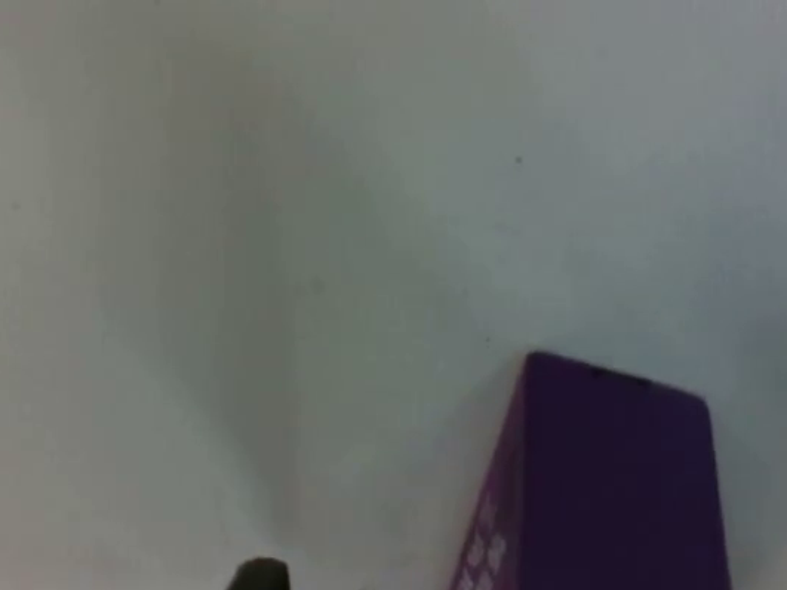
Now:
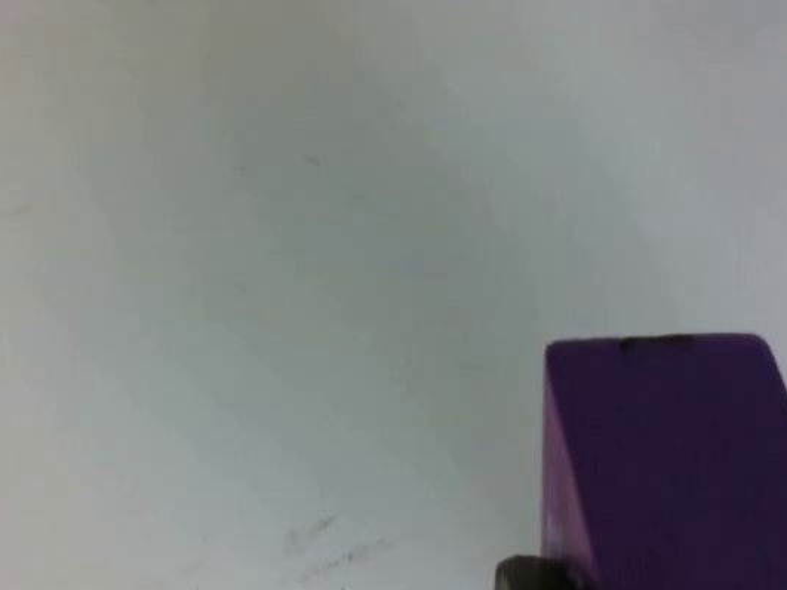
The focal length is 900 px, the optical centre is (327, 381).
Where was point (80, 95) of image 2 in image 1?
out of view
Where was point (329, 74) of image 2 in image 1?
out of view
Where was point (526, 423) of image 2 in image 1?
[557, 303]
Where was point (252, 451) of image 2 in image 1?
[71, 524]
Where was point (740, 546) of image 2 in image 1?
moved
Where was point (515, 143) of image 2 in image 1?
out of view
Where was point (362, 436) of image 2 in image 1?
[264, 429]
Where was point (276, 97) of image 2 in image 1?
out of view
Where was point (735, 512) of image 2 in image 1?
moved
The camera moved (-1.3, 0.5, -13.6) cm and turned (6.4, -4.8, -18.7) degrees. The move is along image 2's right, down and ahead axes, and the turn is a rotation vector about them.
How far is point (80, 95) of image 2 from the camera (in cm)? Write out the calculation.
Same point in image 1: out of view, so can't triangulate
Estimated depth ≈ 27.8 cm
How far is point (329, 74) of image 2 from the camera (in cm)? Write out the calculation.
Same point in image 1: out of view, so can't triangulate
Estimated depth ≈ 27.0 cm
